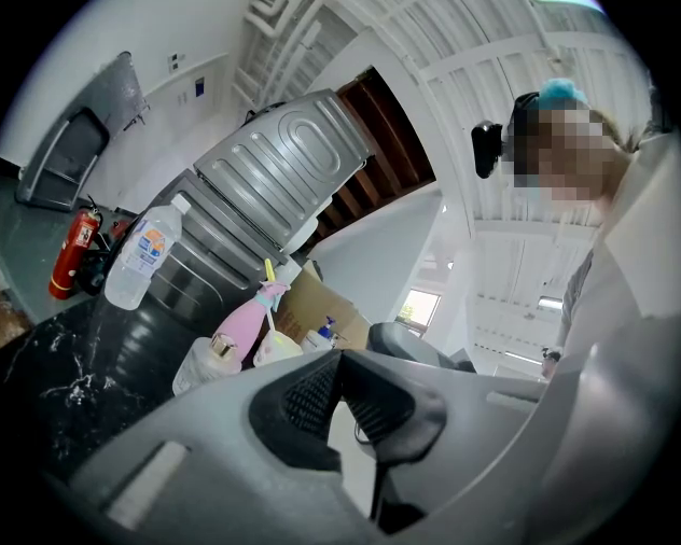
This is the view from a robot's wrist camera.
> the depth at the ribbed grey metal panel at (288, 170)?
Roughly 0.617 m
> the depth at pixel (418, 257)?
Roughly 1.288 m
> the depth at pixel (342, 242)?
Roughly 2.250 m
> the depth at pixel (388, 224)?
Roughly 1.834 m
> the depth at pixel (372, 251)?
Roughly 1.716 m
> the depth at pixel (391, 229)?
Roughly 1.734 m
